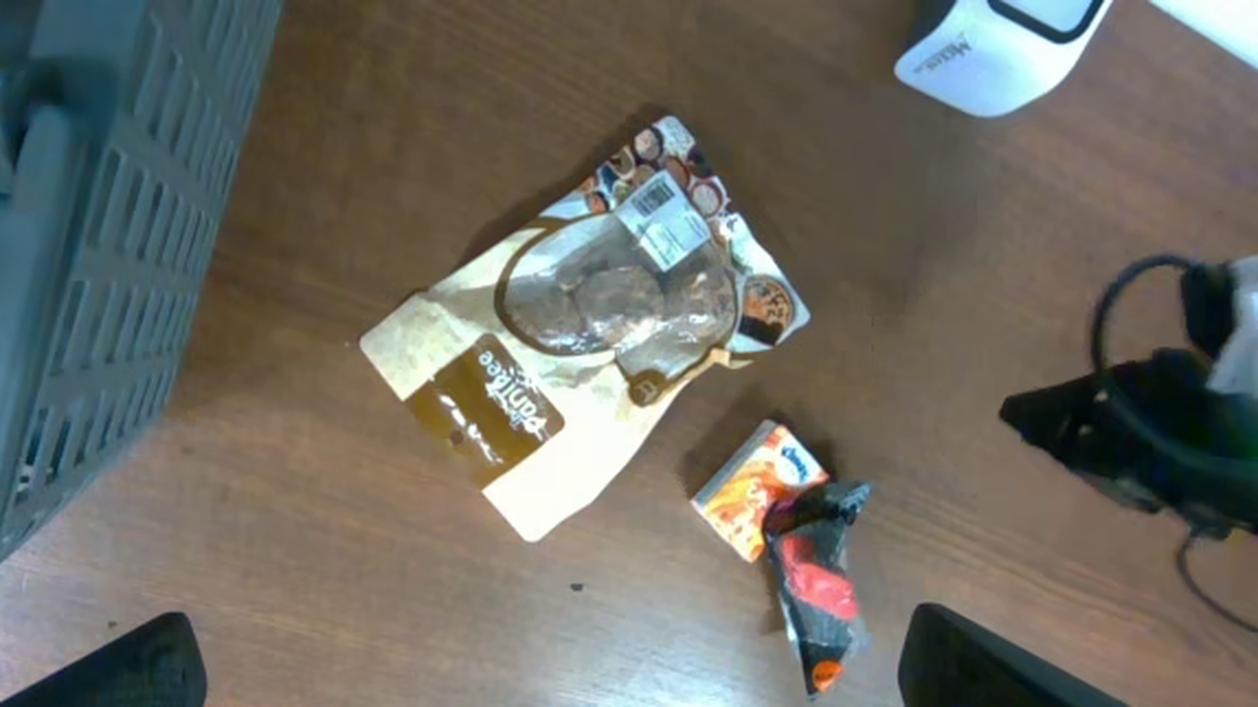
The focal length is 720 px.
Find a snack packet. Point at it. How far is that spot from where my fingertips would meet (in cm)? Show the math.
Where the fingertips would meet: at (552, 649), depth ≈ 9.5 cm
Snack packet: at (538, 358), depth ≈ 40.8 cm
Forward = object depth - fingertip depth = 40.8 - 9.5 = 31.3 cm
Right of the fingertips ≈ -1.1 cm
Down from the fingertips ≈ -5.6 cm
Straight-line distance = √(forward² + right² + down²) = √(31.3² + (-1.1)² + (-5.6)²) = 31.8 cm
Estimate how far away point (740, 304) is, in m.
0.43
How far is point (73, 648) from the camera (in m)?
0.40
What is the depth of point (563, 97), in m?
0.42
